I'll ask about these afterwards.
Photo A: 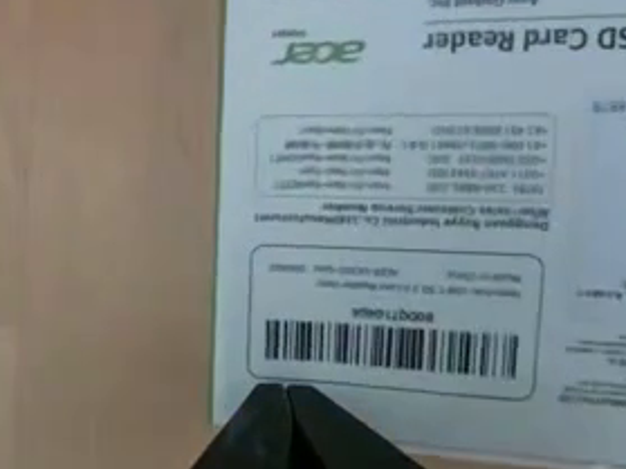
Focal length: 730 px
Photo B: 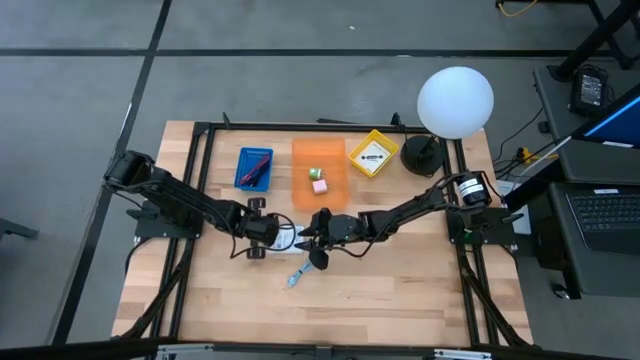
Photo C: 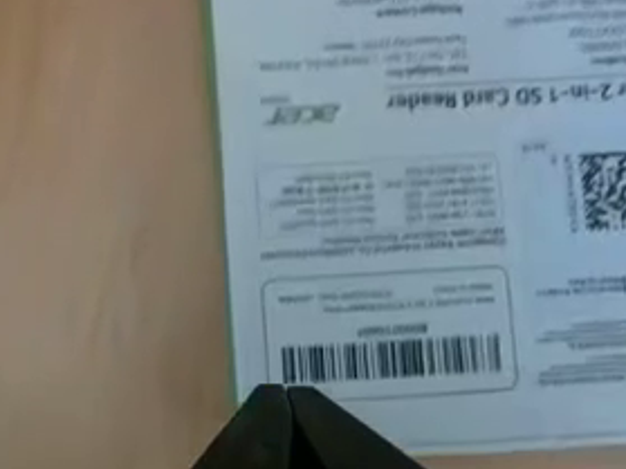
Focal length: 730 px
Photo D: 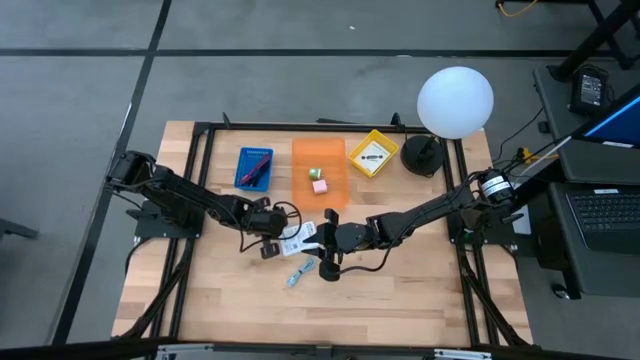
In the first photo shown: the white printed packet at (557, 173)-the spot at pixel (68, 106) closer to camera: the white printed packet at (557, 173)
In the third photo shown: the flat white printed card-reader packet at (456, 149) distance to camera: 0.137 m
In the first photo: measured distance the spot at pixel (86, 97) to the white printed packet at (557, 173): 0.075 m
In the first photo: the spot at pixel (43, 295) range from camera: 0.122 m
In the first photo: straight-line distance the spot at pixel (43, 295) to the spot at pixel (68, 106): 0.033 m
